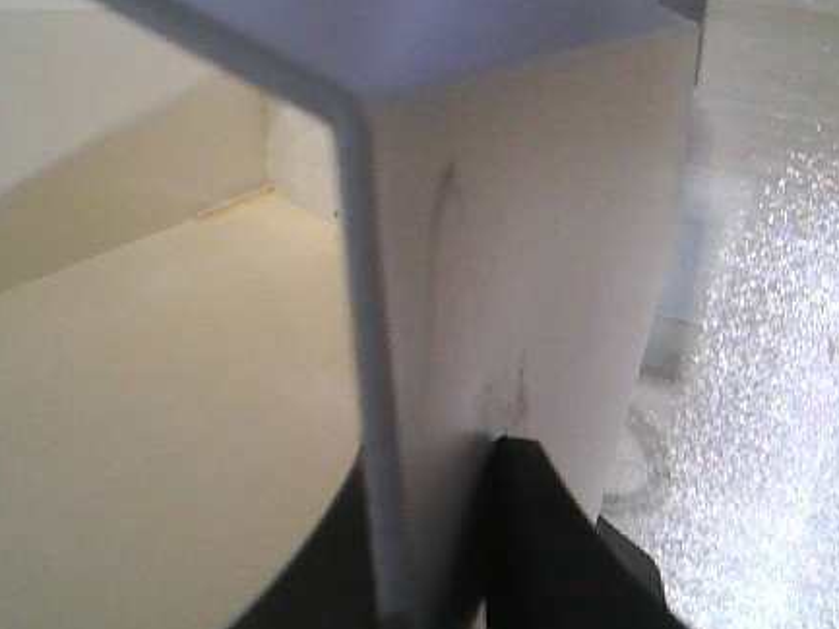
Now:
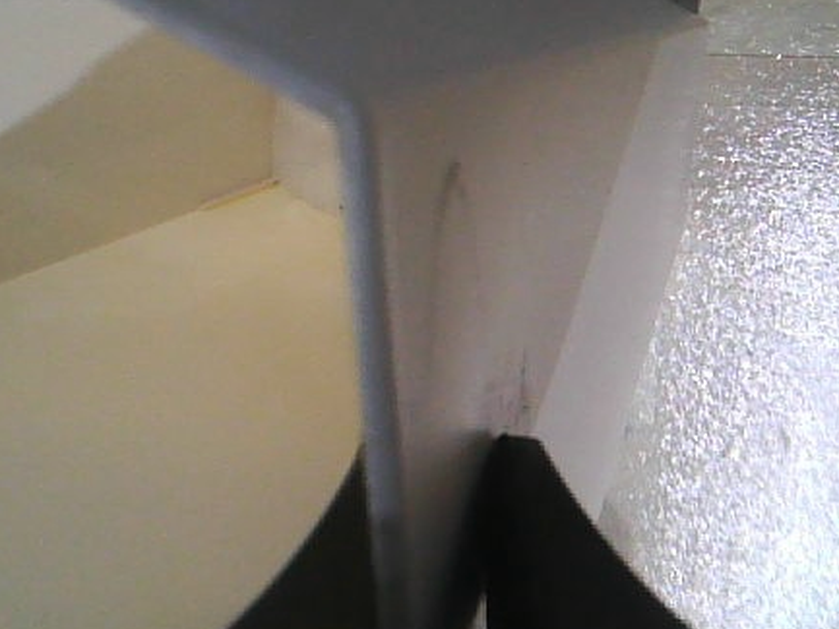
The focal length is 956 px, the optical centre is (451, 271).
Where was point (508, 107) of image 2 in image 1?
moved
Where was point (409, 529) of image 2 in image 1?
on the gripper
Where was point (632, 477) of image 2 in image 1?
[692, 380]
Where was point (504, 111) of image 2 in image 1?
moved
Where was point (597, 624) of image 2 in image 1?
on the gripper
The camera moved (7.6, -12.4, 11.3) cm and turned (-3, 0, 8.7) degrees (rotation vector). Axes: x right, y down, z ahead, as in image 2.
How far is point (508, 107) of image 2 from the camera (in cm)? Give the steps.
Match in image 1: it moved, so can't triangulate
Estimated depth ≈ 10.0 cm
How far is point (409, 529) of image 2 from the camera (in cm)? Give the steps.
Match in image 1: it moves with the camera, so can't triangulate
Estimated depth ≈ 9.2 cm
